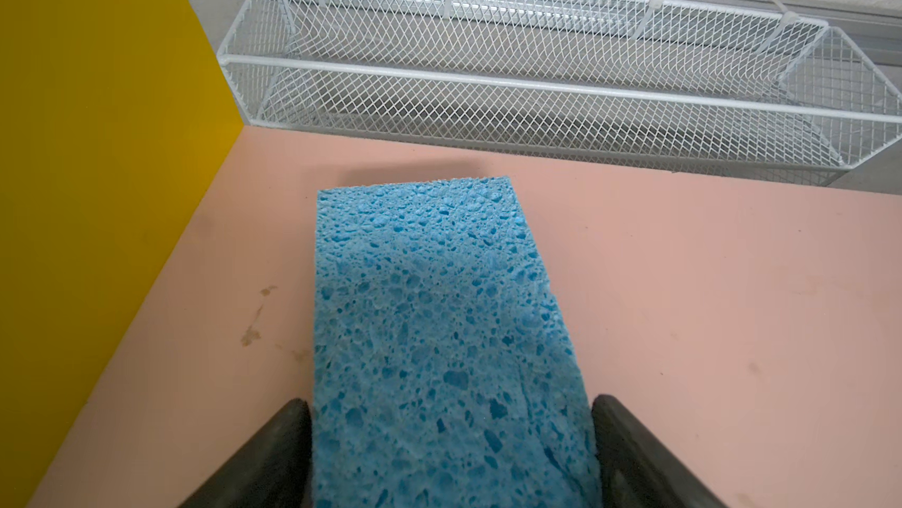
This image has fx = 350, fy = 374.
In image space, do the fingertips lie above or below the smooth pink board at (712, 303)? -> Below.
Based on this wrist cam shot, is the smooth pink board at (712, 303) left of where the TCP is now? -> No.
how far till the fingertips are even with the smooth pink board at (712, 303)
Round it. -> Approx. 5 cm.
